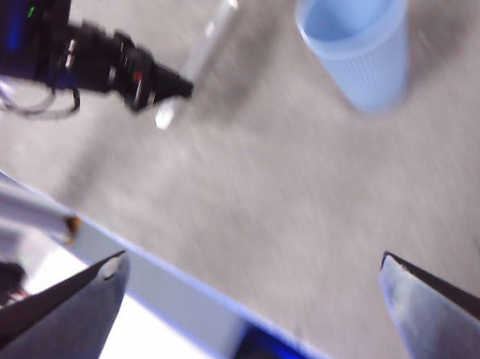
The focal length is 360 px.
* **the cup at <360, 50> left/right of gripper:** right
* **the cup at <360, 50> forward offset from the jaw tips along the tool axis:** 16.2 centimetres
